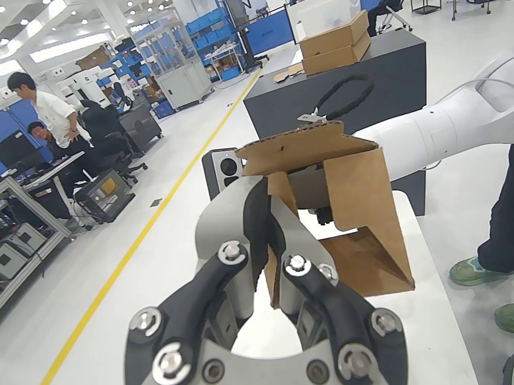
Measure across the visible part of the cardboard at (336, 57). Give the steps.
True size ≈ 29.4 cm
Endpoints: (305, 71), (370, 43)
Apparent size = √((370 - 305)² + (71 - 43)²) = 71 px
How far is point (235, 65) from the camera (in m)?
5.810
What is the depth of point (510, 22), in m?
2.875
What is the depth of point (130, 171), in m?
3.465
